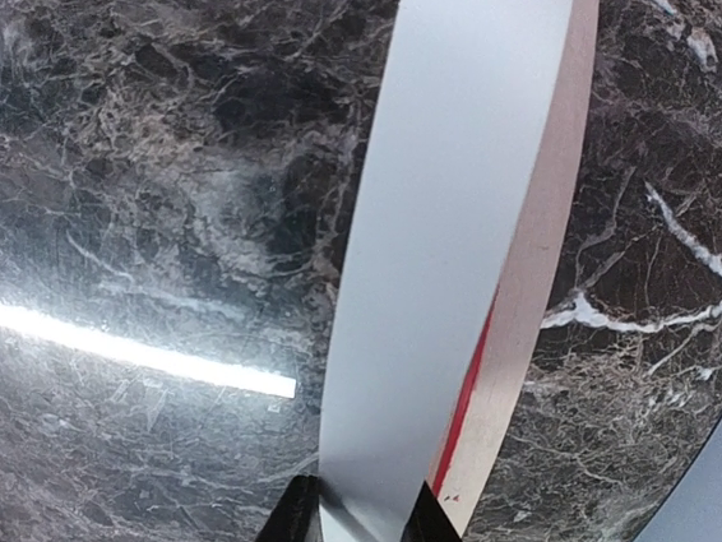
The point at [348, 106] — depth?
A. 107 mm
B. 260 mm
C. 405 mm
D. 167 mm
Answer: A. 107 mm
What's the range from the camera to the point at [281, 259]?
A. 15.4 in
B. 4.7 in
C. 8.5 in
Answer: B. 4.7 in
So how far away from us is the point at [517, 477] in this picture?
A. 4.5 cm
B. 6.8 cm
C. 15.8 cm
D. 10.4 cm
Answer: C. 15.8 cm
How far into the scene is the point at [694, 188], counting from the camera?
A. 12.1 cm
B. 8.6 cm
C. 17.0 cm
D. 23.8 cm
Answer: A. 12.1 cm
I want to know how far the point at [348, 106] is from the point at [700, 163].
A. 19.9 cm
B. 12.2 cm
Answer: B. 12.2 cm
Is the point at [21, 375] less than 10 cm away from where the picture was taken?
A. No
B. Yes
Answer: A. No
